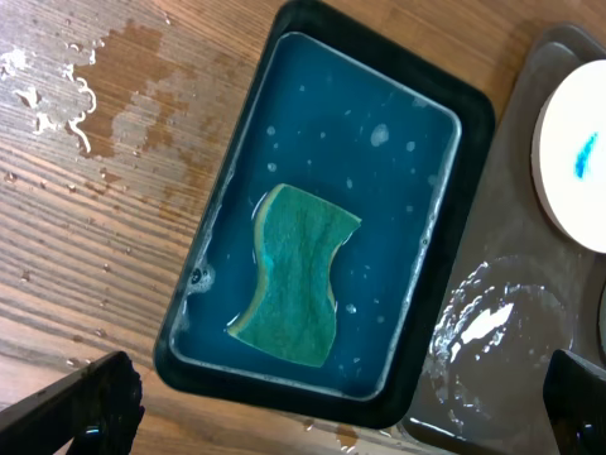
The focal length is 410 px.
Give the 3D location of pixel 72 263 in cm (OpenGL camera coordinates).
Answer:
(-14.8, -2.3, -27.9)

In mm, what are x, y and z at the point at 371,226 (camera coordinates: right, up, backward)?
(55, 1, -324)

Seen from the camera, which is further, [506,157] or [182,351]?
[506,157]

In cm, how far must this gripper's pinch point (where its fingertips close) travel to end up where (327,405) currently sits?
23.4

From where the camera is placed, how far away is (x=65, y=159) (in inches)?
10.91

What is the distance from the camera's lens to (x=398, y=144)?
327mm

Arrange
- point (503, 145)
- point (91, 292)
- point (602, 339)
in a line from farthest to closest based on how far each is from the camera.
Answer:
point (602, 339) > point (503, 145) > point (91, 292)

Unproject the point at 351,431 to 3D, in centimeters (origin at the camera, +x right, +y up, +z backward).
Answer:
(4.0, -16.6, -33.0)

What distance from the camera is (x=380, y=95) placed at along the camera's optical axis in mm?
322

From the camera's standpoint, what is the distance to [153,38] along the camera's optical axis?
288mm

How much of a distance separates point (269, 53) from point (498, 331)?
30.6 cm

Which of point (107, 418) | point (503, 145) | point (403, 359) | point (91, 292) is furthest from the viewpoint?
point (503, 145)

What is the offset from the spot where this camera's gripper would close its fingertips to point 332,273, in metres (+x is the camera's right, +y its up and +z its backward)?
(0.015, -0.001, -0.220)

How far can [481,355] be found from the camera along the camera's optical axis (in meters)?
0.355

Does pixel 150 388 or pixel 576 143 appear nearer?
pixel 150 388

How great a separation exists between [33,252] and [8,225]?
0.070 ft

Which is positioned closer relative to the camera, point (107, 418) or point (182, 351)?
point (107, 418)

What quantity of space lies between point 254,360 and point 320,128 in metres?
0.179

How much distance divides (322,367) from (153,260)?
146mm

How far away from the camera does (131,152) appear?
28.6 centimetres

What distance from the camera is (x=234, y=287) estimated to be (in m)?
0.300

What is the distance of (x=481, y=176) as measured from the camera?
30.9cm

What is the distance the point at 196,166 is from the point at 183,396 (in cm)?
16.3

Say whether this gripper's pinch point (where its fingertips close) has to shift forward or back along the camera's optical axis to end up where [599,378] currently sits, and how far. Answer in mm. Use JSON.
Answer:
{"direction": "back", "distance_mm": 24}

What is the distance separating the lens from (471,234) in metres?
0.350

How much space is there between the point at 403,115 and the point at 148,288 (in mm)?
232

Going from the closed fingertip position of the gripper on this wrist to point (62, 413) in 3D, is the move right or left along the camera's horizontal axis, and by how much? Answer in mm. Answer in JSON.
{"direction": "left", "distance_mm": 51}
